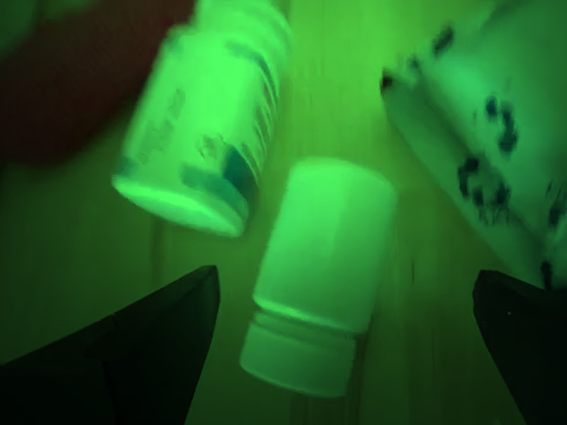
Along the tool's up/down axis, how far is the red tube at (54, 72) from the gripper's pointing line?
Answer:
Approximately 5.8 cm up.
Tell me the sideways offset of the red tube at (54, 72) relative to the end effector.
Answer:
About 11.5 cm to the left.
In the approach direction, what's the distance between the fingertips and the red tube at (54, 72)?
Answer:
Approximately 6.8 cm.
